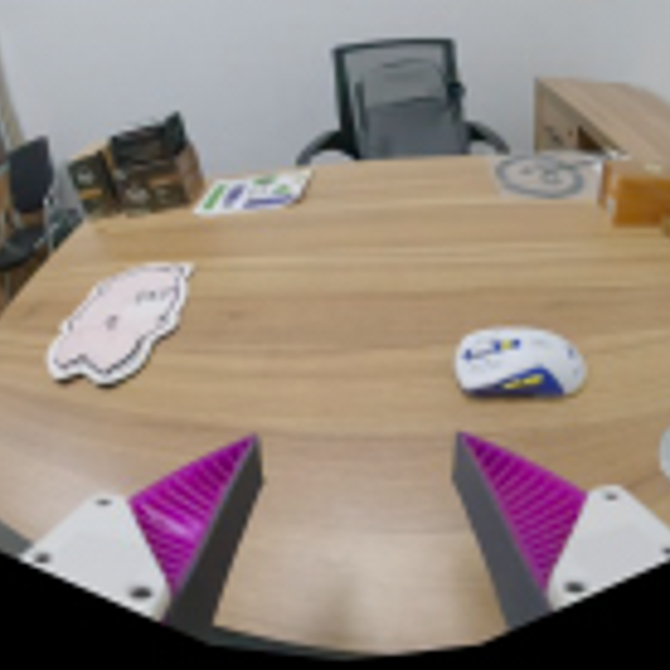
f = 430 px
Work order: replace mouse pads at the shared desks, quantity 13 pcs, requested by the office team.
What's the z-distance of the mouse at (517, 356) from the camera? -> 33.0 cm
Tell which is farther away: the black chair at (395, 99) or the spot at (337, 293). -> The black chair
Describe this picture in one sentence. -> An open gripper with magenta ridged fingers faces a wood-grain table with a white and blue computer mouse, a pink cutout shape, printed sheets and some boxes on it, with chairs in the background.
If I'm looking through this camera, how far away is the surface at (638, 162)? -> 46.2 cm
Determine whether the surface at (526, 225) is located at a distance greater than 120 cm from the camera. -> Nope
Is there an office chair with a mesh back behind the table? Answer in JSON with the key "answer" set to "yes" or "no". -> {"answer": "yes"}
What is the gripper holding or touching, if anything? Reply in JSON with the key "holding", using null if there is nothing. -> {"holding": null}
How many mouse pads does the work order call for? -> 13 pcs
